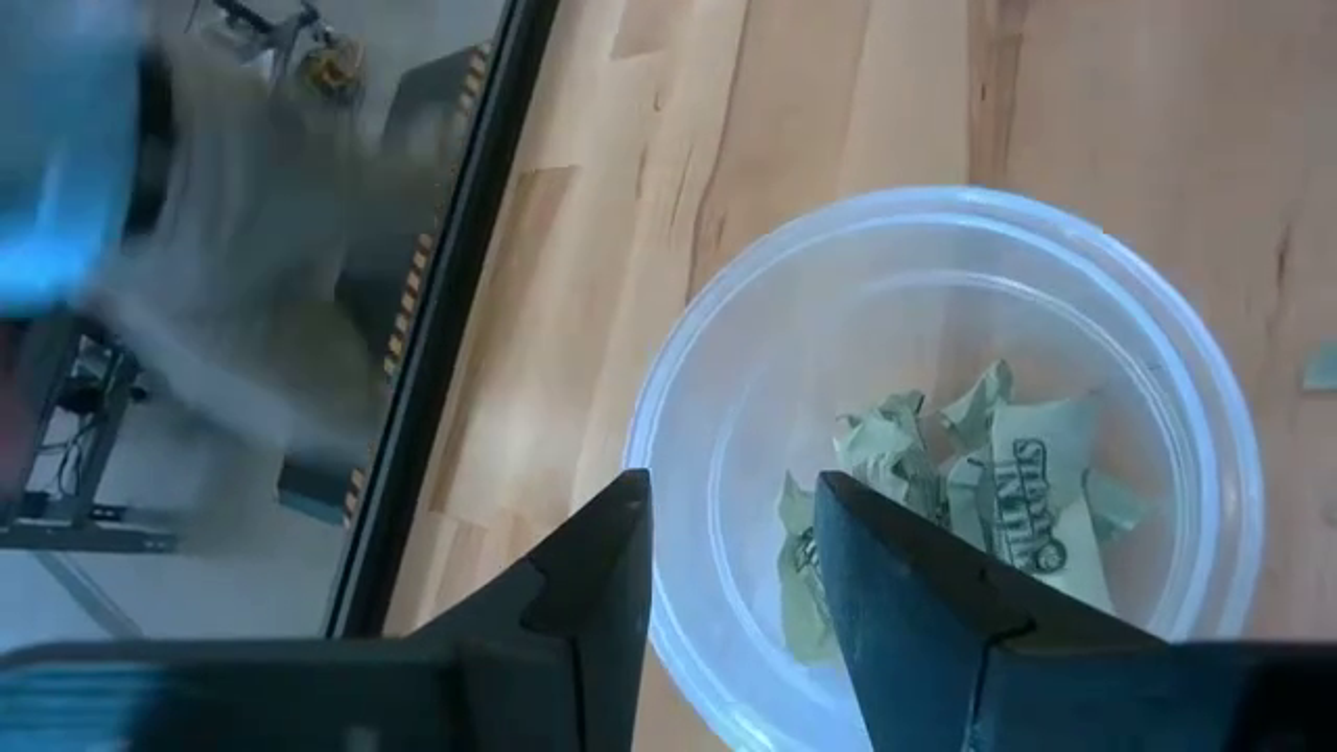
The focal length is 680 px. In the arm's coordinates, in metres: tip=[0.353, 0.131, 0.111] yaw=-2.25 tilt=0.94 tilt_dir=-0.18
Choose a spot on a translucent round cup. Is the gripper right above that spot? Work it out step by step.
Translucent round cup: at (926, 280)
Spot straight below the gripper: (916, 580)
Gap right in the picture ≈ 0.029 m
Gap up in the picture ≈ 0.049 m
Picture right, in the arm's axes = (cos(yaw), sin(yaw)) = (cos(-2.25), sin(-2.25)) = (-0.628, -0.778)
Picture up, in the arm's axes = (-sin(yaw), cos(yaw)) = (0.778, -0.628)
Move = gap right · picture right + gap up · picture up = 0.029 · (-0.628, -0.778) + 0.049 · (0.778, -0.628) = (0.020, -0.053) m
Target = tip + move = (0.353, 0.131) + (0.020, -0.053) = (0.373, 0.078) m
Distance to move = √(0.020² + (-0.053)²) = 0.057 m
Lined up (within 0.02 m)? 0.057 ≥ 0.02, so no
